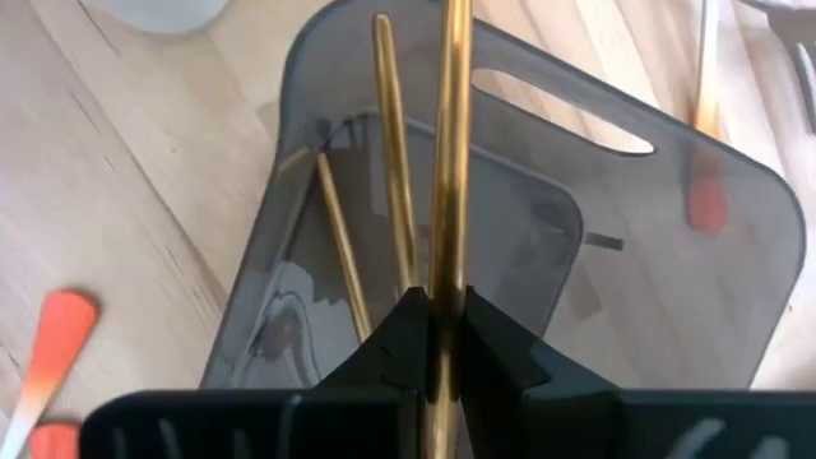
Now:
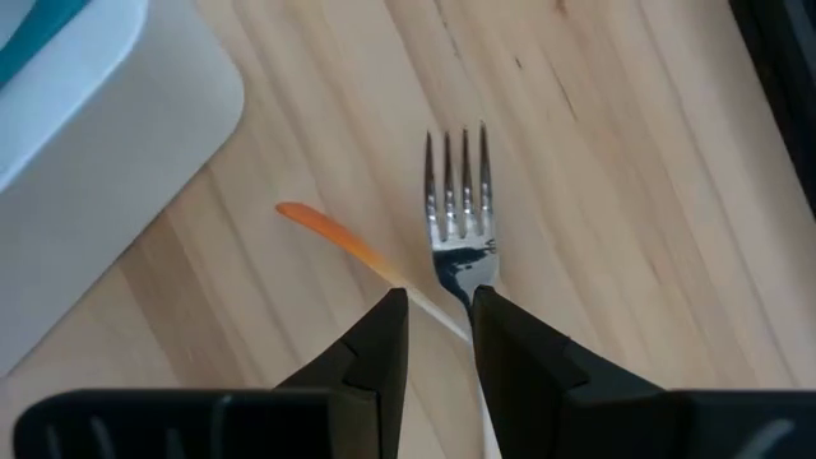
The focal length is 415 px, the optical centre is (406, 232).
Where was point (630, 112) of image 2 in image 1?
out of view
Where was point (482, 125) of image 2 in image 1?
out of view
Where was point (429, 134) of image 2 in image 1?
out of view
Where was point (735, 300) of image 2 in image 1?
out of view
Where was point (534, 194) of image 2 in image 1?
out of view
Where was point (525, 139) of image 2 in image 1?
out of view
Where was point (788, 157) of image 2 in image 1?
out of view
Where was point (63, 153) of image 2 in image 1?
out of view
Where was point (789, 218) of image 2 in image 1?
out of view
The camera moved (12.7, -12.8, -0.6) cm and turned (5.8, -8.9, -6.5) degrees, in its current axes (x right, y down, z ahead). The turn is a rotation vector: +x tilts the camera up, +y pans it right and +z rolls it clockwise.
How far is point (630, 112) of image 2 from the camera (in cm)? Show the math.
Match in image 1: out of view, so can't triangulate
Depth ≈ 17.5 cm
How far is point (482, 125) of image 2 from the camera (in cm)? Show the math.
Match in image 1: out of view, so can't triangulate
Depth ≈ 17.3 cm
